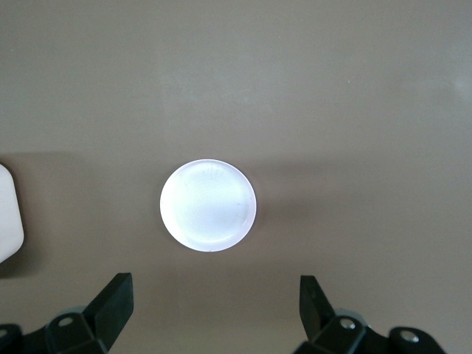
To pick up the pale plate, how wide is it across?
about 7.4 in
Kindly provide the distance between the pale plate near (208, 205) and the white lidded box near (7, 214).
about 14.7 in
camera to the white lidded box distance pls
about 20.8 in
